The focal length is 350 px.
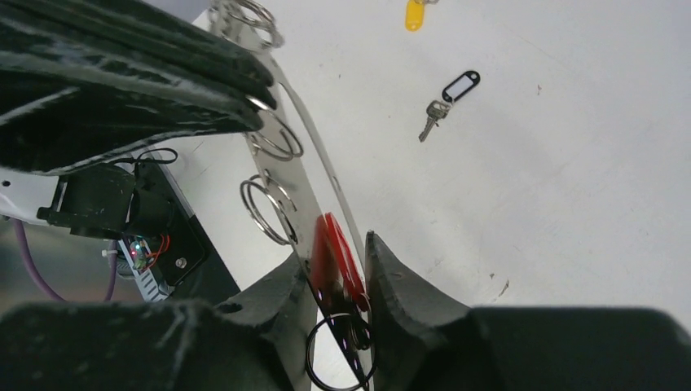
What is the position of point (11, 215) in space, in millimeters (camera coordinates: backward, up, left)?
(-346, -17, 332)

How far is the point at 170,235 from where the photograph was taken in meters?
0.481

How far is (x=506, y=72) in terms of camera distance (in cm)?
39.7

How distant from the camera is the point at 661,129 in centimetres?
33.7

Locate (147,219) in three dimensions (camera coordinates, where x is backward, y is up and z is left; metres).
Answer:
(-0.450, -0.027, 0.256)

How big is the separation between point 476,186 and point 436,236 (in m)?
0.069

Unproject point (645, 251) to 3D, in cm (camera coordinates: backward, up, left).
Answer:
(-31.6, -4.8, -27.2)

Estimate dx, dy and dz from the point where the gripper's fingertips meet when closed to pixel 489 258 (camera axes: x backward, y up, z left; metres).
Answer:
(-0.205, -0.043, -0.146)

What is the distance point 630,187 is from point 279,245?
37.3 centimetres

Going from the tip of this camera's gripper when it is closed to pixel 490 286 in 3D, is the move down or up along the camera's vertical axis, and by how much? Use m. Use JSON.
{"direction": "down", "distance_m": 0.070}

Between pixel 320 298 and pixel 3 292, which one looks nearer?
pixel 320 298

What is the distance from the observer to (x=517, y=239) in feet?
1.152

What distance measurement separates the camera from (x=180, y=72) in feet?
0.249

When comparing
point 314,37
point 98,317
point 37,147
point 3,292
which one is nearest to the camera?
point 98,317

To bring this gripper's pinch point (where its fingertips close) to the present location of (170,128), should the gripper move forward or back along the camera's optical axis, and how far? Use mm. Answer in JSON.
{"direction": "back", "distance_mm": 61}

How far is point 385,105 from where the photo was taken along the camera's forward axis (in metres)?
0.433

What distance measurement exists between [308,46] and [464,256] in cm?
35.0

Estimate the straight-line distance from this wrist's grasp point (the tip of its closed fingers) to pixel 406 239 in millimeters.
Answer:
246

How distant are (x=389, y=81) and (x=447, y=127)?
9.9cm

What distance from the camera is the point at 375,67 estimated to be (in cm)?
45.1

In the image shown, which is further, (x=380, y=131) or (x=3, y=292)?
(x=3, y=292)

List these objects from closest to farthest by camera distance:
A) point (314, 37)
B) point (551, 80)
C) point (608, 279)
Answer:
1. point (608, 279)
2. point (551, 80)
3. point (314, 37)

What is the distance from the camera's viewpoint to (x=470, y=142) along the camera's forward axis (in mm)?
390

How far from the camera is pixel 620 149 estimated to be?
343 millimetres

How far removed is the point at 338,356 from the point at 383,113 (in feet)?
0.934

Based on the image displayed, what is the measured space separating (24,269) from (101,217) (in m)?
0.326

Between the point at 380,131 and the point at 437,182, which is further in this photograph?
the point at 380,131
